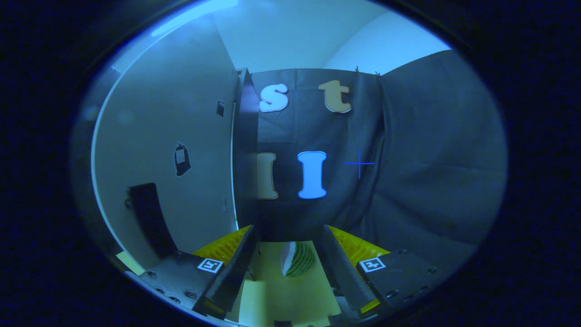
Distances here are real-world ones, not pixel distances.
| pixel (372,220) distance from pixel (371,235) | 12.2 cm. |
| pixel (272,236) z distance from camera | 88.9 cm. |
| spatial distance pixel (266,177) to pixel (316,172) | 28.9 cm. |
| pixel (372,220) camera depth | 82.2 cm. |
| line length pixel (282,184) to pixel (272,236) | 42.3 cm. |
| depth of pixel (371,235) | 80.7 cm. |
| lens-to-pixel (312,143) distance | 84.5 cm. |
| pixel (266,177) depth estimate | 84.2 cm. |
